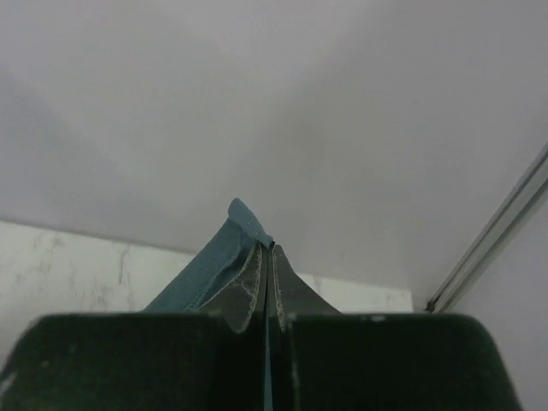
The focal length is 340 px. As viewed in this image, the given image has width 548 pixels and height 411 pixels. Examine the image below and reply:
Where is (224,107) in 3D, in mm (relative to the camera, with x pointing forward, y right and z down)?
(479, -68, -141)

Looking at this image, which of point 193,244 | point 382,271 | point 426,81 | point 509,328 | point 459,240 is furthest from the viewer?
point 193,244

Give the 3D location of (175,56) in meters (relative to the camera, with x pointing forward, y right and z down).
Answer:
(0.439, -0.128, -0.198)

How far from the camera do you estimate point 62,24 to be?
1.427 feet

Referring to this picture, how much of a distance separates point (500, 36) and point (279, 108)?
0.868ft

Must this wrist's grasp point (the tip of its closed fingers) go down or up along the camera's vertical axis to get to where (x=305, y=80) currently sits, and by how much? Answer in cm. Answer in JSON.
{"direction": "up", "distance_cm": 18.3}

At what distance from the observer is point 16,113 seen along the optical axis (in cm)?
55.3

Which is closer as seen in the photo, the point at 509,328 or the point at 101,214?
the point at 509,328

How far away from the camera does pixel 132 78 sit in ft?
1.55

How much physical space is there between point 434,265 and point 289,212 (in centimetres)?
29.6

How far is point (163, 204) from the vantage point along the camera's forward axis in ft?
2.12

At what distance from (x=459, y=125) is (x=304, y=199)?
0.830ft

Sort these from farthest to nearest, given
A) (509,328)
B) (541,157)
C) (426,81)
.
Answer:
1. (509,328)
2. (541,157)
3. (426,81)

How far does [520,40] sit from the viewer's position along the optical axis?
1.179ft

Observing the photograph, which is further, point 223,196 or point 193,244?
point 193,244

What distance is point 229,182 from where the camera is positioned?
57.7 centimetres

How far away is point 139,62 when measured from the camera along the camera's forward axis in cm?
45.3

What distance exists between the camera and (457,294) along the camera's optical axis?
63.4 centimetres

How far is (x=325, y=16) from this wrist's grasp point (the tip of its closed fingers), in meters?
0.33

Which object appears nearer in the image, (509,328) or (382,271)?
(509,328)

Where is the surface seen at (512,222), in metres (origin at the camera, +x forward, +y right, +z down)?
(0.503, 0.365, 0.024)

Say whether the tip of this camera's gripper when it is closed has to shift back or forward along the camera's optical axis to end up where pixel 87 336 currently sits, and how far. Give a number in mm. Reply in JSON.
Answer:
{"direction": "back", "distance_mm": 116}

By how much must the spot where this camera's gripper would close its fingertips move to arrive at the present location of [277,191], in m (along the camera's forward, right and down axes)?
(0.423, 0.011, -0.046)

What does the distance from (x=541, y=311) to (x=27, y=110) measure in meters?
0.81

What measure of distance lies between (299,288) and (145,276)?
0.67 meters

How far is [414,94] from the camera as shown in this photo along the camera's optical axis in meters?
0.42

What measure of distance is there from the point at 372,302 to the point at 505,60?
1.549ft
